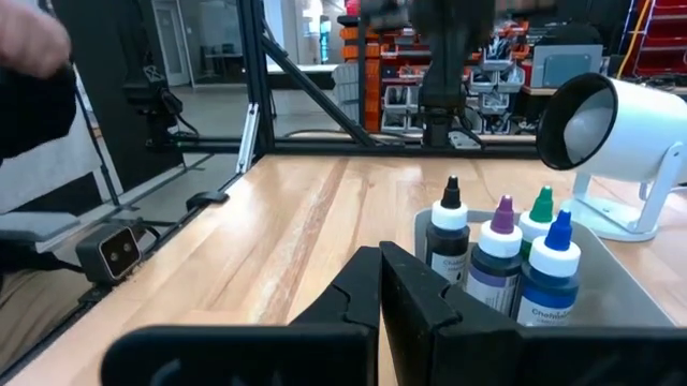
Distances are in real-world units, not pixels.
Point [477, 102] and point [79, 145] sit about 2.46 metres from each other.
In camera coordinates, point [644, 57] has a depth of 3.31 metres.
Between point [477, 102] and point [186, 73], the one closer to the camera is point [477, 102].
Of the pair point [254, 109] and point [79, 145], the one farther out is point [79, 145].
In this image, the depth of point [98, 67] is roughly 2.25 metres.
